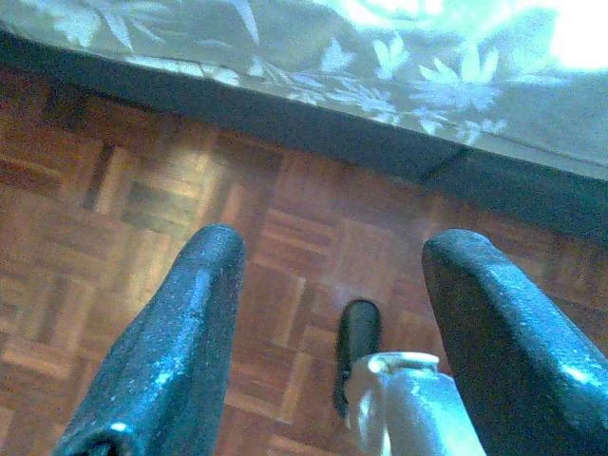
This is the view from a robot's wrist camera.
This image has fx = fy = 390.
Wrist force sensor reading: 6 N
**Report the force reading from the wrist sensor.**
6 N

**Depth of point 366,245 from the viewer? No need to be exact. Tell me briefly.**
In camera coordinates, point 366,245 has a depth of 68 centimetres.

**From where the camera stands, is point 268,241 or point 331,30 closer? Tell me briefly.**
Depth-wise, of point 268,241 and point 331,30, the nearer is point 331,30.

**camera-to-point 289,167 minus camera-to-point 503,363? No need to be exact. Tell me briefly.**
Measured from the camera, point 289,167 sits behind point 503,363 by 63 centimetres.

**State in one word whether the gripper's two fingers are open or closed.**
Open

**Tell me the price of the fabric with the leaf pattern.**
Can't tell from the photo

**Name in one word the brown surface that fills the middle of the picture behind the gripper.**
Floor

